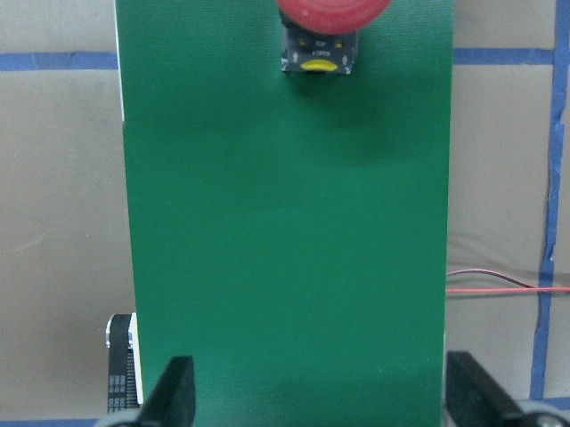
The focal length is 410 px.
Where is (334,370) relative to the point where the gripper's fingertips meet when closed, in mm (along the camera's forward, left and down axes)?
(40, -11, 18)

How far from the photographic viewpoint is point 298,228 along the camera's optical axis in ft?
0.622

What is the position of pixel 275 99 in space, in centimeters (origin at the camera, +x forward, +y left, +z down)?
(18.1, 0.5, -5.1)

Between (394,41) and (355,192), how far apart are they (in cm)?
6.8

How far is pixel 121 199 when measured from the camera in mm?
257

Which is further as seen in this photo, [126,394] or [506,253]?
[506,253]

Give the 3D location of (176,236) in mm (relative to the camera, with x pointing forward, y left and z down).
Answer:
(188, 50, 10)

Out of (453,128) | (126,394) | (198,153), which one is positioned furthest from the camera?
(453,128)

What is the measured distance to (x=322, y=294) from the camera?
0.638 feet

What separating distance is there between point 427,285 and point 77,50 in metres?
0.236

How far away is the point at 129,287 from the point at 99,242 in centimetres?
3.5

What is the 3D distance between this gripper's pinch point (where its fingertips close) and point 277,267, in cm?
4.9

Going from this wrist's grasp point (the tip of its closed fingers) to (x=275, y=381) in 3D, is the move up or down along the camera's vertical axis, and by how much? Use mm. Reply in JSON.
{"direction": "down", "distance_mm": 23}

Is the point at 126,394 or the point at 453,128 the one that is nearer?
the point at 126,394

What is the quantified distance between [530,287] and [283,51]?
22.6 cm

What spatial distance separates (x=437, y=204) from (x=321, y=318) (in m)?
0.076

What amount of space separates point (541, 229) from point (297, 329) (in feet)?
0.594

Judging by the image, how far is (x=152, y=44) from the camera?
176 mm

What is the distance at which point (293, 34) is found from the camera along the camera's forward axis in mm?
159

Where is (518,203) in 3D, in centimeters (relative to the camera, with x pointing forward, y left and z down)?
(26.5, -14.9, -0.7)

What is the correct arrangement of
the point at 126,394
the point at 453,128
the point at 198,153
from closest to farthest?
1. the point at 198,153
2. the point at 126,394
3. the point at 453,128

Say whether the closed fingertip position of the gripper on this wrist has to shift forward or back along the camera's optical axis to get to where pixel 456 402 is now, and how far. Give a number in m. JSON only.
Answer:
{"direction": "back", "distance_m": 0.024}

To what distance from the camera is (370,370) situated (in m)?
0.201

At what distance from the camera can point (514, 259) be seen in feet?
0.887

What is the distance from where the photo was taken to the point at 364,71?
181 millimetres

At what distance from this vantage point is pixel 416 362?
0.200m
